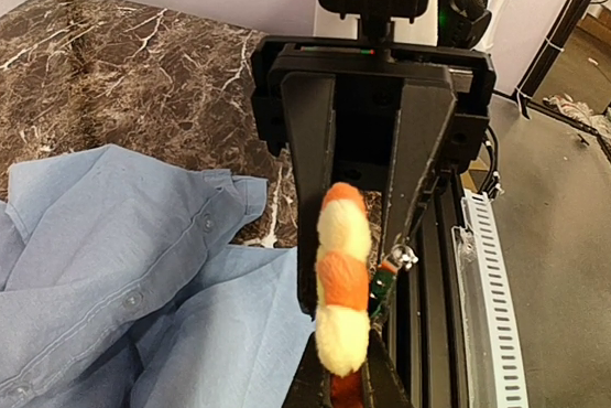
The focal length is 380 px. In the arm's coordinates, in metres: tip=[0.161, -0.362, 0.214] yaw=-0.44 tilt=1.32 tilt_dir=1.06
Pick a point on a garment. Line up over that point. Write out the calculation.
Garment: pixel (121, 306)
Where the gripper would land: (336, 349)
Gap right in the picture ≈ -0.092 m
Gap up in the picture ≈ 0.042 m
Picture right, in the arm's axes = (cos(yaw), sin(yaw)) = (cos(-0.44), sin(-0.44)) = (0.905, -0.426)
Picture up, in the arm's axes = (-sin(yaw), cos(yaw)) = (0.426, 0.905)
Move = gap right × picture right + gap up × picture up = -0.092 × (0.905, -0.426) + 0.042 × (0.426, 0.905) = (-0.065, 0.077) m
Target = tip + move = (0.161, -0.362) + (-0.065, 0.077) = (0.096, -0.285) m
Distance to move = √((-0.065)² + 0.077²) = 0.101 m
Already lined up (within 0.02 m)? 0.101 ≥ 0.02, so no
